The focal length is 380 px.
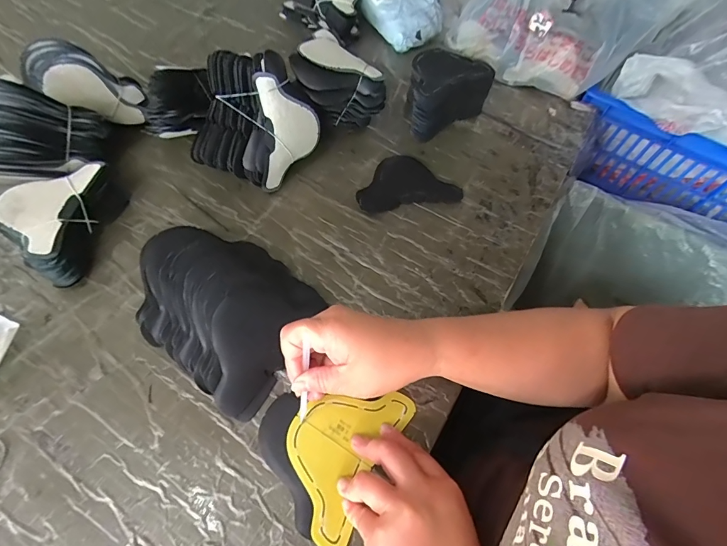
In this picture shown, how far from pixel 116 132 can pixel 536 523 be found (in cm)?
62.6

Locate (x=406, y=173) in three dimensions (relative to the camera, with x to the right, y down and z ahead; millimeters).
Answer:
(60, -139, 524)

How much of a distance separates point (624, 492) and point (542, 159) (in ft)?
1.57

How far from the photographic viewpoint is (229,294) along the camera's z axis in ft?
1.20

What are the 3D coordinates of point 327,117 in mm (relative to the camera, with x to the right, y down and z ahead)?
(-52, -226, 543)

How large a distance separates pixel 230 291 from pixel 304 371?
120 millimetres

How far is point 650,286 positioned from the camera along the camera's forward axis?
28.99 inches

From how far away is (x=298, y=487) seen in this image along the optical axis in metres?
0.32

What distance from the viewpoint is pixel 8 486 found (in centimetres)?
30.9

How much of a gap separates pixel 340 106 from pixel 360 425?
0.42 m

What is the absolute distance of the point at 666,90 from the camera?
0.55 meters

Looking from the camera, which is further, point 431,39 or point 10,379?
point 431,39

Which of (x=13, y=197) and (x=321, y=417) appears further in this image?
(x=13, y=197)

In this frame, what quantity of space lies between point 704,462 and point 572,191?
582mm

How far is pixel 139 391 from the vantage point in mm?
357

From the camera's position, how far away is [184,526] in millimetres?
305

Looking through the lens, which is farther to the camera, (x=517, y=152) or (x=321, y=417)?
(x=517, y=152)

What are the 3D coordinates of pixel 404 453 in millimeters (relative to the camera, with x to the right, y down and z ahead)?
(33, 147, 307)

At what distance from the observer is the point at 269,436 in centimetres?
34.4

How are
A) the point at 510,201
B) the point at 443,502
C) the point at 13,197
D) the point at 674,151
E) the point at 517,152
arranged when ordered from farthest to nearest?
the point at 674,151, the point at 517,152, the point at 510,201, the point at 13,197, the point at 443,502

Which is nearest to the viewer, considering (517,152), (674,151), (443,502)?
(443,502)

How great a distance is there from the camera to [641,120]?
0.61 meters

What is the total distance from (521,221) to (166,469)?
482 mm
